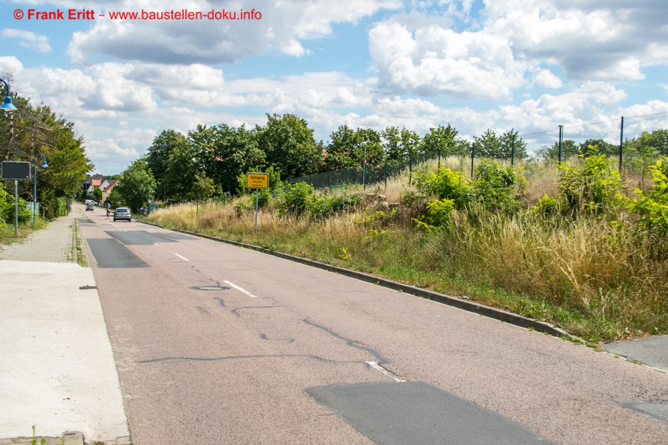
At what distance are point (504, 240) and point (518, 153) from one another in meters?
8.98

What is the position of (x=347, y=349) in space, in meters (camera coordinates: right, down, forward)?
(0.16, 1.60, 7.03)

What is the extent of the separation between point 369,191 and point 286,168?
35.3m

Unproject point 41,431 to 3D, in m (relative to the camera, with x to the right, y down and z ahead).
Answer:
(-2.20, 1.57, 4.22)

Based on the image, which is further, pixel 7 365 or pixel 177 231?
pixel 177 231

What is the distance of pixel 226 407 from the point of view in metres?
4.92

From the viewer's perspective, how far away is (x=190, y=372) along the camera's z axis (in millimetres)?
5973

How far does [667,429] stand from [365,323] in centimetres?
471

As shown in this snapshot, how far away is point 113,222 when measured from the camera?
62.2 metres

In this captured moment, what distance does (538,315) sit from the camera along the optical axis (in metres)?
8.77

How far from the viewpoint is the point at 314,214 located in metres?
24.8

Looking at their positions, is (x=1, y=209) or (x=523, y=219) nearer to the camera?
(x=523, y=219)

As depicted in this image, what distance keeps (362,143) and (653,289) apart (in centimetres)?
5782

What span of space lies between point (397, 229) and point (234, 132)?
4099 cm

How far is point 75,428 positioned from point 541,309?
7021 mm

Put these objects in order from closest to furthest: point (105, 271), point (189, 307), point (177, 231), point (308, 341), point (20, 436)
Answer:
1. point (20, 436)
2. point (308, 341)
3. point (189, 307)
4. point (105, 271)
5. point (177, 231)

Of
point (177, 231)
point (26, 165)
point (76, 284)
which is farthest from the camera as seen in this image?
point (177, 231)

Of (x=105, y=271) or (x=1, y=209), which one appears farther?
(x=1, y=209)

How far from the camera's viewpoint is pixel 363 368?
20.4 ft

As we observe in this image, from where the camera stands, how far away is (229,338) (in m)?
7.54

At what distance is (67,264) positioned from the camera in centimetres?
1596

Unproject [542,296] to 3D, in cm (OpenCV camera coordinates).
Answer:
(367, 130, 986)

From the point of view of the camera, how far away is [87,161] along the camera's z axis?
61406 mm
